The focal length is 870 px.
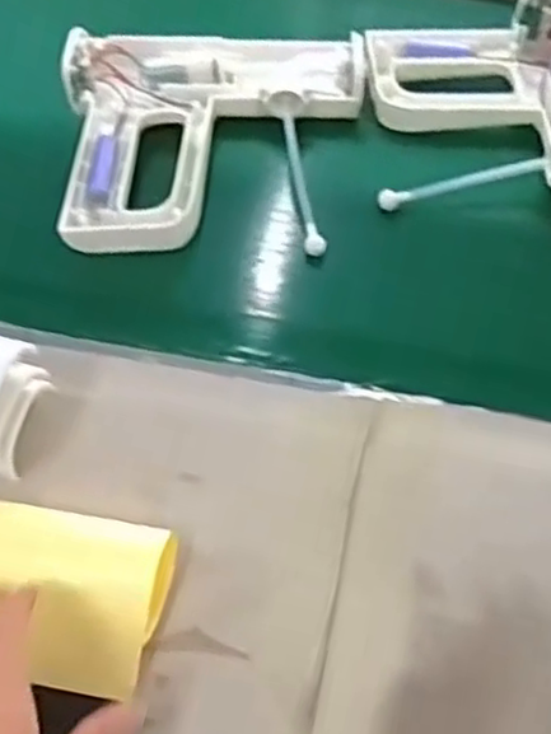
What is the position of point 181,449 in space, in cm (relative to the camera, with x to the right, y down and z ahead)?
(-5.4, 4.9, 51.8)

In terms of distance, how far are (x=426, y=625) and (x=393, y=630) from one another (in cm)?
1.8

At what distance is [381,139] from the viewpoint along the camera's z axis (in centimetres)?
68.1

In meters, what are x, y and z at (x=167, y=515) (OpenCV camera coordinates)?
(-0.060, 0.085, 0.500)

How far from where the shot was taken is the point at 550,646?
453 mm

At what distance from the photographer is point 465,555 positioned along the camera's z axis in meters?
0.472

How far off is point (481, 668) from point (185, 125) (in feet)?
1.367

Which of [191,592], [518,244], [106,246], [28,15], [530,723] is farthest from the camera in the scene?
[28,15]

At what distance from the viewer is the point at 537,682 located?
1.461ft

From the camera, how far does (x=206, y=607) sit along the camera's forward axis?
0.476 m

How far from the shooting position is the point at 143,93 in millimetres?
671

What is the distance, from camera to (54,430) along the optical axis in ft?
1.729

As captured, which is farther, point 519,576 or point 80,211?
point 80,211

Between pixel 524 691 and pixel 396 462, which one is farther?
pixel 396 462

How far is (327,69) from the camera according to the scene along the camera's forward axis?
0.664 metres

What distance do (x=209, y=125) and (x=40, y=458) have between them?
0.271 metres

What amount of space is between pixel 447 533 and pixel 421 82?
36.2 cm

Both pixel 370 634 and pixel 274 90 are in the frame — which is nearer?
pixel 370 634

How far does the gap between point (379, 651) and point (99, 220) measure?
0.337 meters

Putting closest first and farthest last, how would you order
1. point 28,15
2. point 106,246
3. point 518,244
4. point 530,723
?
point 530,723 → point 106,246 → point 518,244 → point 28,15

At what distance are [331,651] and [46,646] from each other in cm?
14.4

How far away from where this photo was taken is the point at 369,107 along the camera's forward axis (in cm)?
67.8

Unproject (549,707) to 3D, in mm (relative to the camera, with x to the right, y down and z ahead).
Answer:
(143, 178, 439)
